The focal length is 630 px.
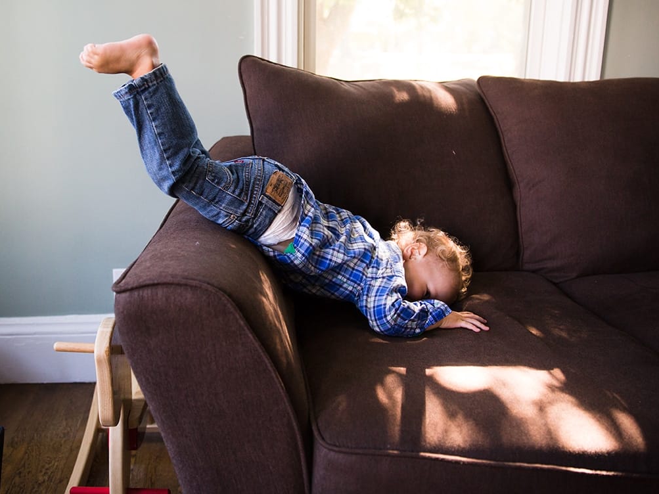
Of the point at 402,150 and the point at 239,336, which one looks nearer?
the point at 239,336

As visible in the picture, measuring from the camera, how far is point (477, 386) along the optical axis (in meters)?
1.17

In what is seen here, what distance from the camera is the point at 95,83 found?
1991 mm

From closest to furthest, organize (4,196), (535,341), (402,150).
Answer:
1. (535,341)
2. (402,150)
3. (4,196)

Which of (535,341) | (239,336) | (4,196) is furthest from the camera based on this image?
(4,196)

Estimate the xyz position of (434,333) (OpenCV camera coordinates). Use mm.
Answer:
(241, 198, 1439)

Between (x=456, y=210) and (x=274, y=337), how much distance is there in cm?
87

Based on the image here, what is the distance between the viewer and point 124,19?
195 cm

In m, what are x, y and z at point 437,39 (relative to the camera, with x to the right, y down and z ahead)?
(0.39, -0.76, 2.29)

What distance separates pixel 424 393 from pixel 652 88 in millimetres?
1322

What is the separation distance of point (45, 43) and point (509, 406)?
5.61ft

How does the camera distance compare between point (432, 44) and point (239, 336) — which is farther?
point (432, 44)

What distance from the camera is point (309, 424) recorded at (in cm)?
111

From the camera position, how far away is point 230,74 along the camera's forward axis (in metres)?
2.05

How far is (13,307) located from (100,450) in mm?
648

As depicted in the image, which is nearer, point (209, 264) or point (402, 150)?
point (209, 264)

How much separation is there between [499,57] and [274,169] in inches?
51.6

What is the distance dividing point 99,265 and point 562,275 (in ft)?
4.87

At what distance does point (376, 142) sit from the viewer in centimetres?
170

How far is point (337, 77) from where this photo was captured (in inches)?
90.3

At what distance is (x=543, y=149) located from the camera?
5.88ft

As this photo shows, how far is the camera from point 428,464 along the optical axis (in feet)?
3.44

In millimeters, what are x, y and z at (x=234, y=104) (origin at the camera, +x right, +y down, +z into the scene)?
(-314, -471, 2075)
